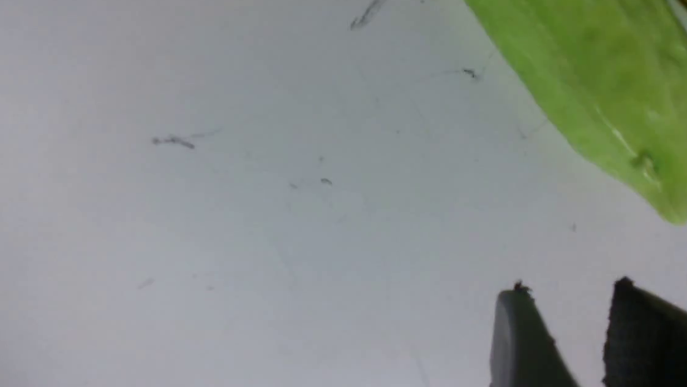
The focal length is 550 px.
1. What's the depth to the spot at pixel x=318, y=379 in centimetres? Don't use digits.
Twenty-six centimetres.
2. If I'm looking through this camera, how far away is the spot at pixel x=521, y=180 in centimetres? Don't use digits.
Twenty-three centimetres.
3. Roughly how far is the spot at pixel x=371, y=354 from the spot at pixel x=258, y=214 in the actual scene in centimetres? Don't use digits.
Eight centimetres.
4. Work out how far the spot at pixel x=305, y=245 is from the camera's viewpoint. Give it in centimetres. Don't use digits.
Twenty-four centimetres.
